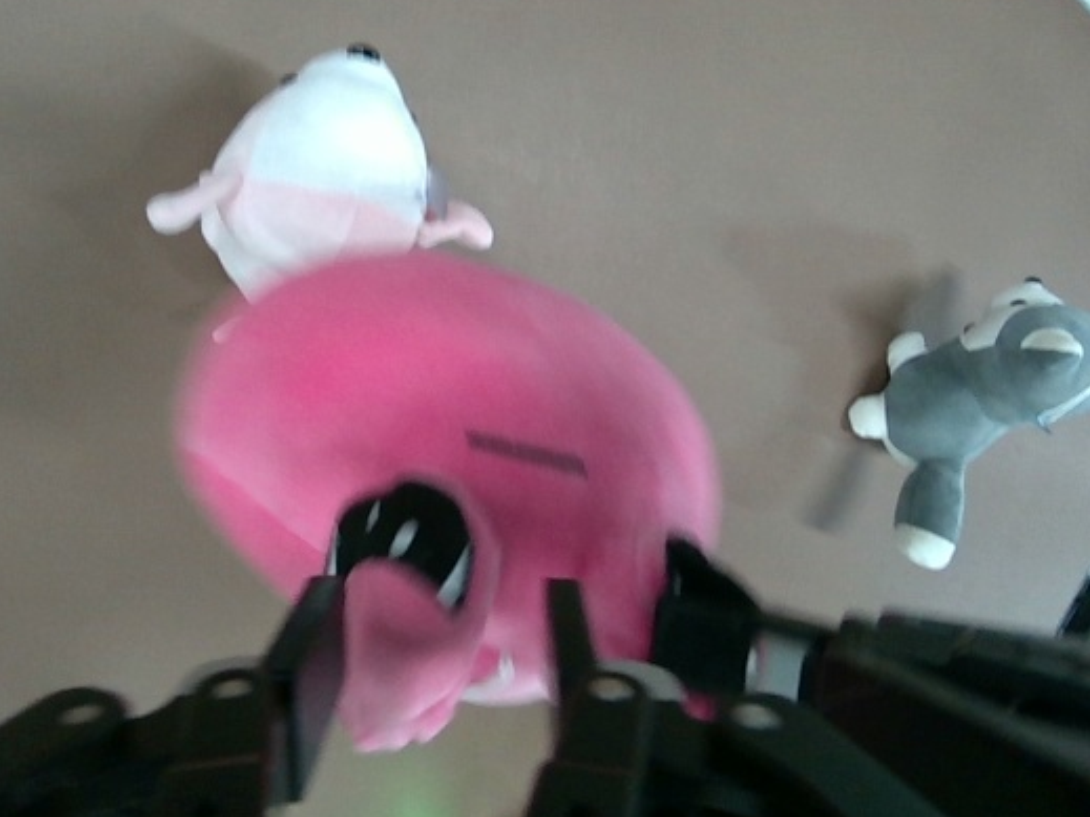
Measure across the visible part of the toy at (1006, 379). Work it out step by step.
Physical size: about 19.1 cm
Edge pixels: (905, 463), (1087, 314)
Apparent size = sqrt((1087 - 905)^2 + (463 - 314)^2) = 235 px
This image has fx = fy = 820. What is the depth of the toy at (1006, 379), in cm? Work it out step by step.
Distance = focal length * physical size / apparent size = 820 * 19.1 / 235 = 66.6 cm
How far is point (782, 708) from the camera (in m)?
0.108
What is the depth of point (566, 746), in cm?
9.8
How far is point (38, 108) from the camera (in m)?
0.452
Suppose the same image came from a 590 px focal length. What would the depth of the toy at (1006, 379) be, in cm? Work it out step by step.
Distance = focal length * physical size / apparent size = 590 * 19.1 / 235 = 48.0 cm
